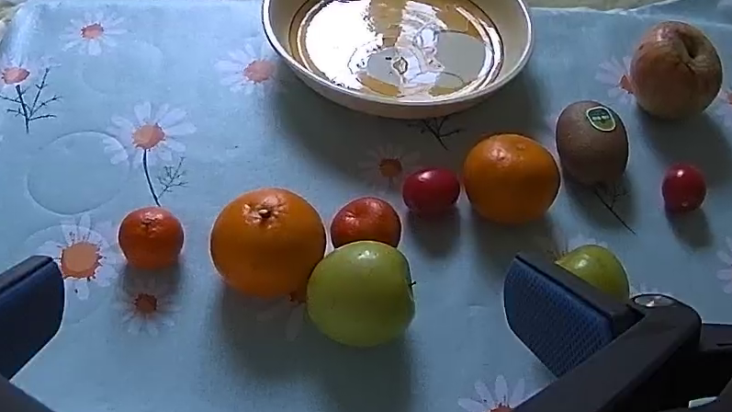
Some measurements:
Q: Suppose a toss meant for the kiwi hit the green apple at [363, 304] instead. Did it go wide to the right or left of the target, as seen by the camera?
A: left
Q: If rows were numbered upward starting from the bottom edge, which of the kiwi or the wrinkled brown apple at [673, 63] would be in a higher-numbered row?
A: the wrinkled brown apple
Q: If a person has spotted the wrinkled brown apple at [673, 63], is looking leftward in the picture the right advice for finding the green apple at [363, 304]?
A: yes
Q: Pushing it toward the image centre, which direction does the kiwi go: right or left?
A: left
Q: If you faced the camera, which of your ears, right or left, would be farther from the wrinkled brown apple at [673, 63]?
A: right
